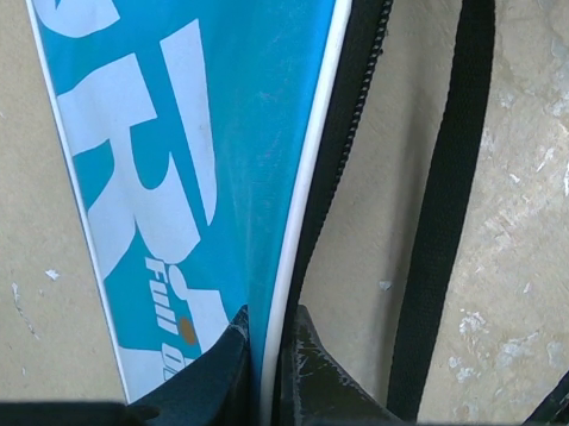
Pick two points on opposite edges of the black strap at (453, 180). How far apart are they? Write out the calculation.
Real size ≈ 2.0 cm
Opposite edges: (428, 176), (470, 184)
Size in pixels = √((470 - 428)² + (184 - 176)²) = 43 px
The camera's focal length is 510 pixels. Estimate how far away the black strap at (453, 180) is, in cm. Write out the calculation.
Distance from the camera = focal length · real size / size in pixels = 510 · 2.0 / 43 = 23.7 cm
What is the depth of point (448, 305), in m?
0.25
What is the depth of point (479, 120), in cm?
23.8
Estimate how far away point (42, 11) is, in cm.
23.1
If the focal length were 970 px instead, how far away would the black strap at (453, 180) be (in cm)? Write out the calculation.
Distance from the camera = focal length · real size / size in pixels = 970 · 2.0 / 43 = 45.1 cm
